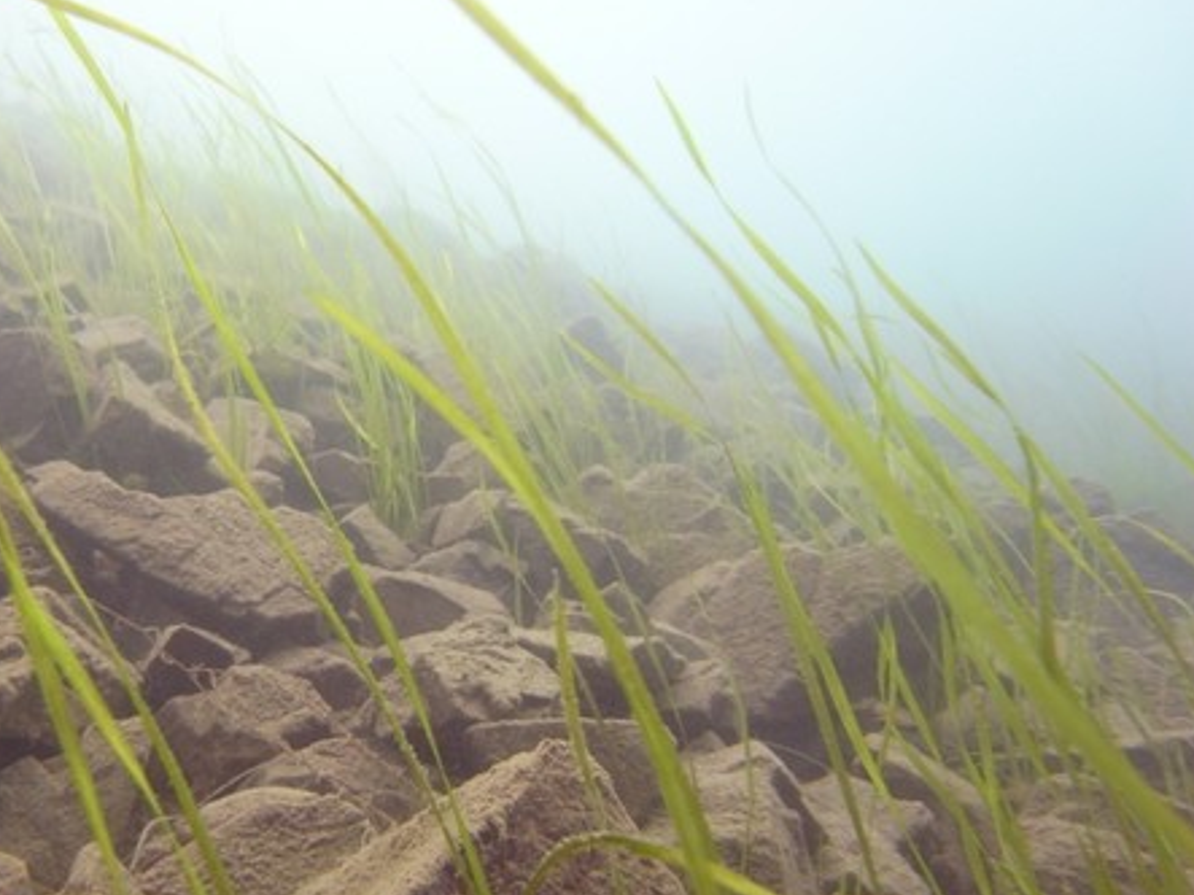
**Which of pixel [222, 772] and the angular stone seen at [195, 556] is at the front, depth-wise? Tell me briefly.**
Of pixel [222, 772] and the angular stone seen at [195, 556], the camera is closer to pixel [222, 772].

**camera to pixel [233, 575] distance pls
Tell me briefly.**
The z-distance from the camera to pixel [233, 575] is 0.966 m.

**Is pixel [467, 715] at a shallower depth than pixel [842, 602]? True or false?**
True

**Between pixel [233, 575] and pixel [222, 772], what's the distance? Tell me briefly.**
As the crow flies, pixel [233, 575] to pixel [222, 772] is 0.207 m.

